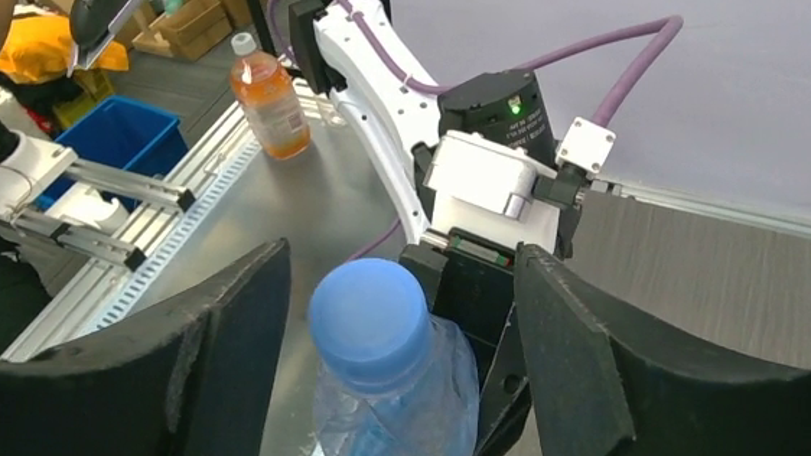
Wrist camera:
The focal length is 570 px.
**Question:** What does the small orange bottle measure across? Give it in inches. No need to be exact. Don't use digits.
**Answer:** Three inches.

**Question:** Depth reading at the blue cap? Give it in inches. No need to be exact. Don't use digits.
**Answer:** Six inches.

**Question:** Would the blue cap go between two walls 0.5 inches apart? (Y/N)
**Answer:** N.

